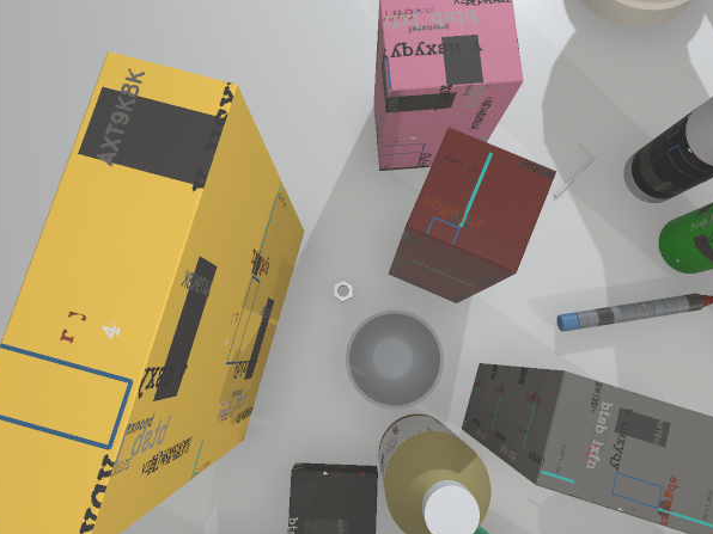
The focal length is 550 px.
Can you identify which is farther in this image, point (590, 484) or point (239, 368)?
point (239, 368)

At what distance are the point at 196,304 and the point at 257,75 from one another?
1.128ft

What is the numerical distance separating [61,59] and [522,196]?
467 mm

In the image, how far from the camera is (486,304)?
0.495m

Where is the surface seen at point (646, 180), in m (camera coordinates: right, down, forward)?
(0.255, -0.076, 0.480)

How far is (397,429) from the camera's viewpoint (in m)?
0.432

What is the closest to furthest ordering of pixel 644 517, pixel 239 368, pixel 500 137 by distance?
pixel 644 517 → pixel 239 368 → pixel 500 137

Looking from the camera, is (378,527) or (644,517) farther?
(378,527)

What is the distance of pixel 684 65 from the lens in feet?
1.738

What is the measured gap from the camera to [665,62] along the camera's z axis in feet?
1.740

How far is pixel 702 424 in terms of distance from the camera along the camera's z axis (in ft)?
0.913

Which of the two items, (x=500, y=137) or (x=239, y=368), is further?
(x=500, y=137)

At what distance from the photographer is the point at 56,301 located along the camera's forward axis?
215mm

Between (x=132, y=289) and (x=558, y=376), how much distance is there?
0.213 metres

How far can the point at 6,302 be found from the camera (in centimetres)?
49.8

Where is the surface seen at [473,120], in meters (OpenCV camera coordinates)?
(0.088, -0.111, 0.414)

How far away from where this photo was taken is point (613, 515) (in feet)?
1.532

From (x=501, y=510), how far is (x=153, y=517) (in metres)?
0.296

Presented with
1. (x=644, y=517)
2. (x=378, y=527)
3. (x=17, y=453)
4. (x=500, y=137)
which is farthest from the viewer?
(x=500, y=137)

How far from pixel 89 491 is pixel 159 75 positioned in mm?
165

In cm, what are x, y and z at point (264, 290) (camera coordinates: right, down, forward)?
(-6.6, 1.7, 39.8)

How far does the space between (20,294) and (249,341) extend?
18.8cm

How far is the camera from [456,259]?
0.335 meters
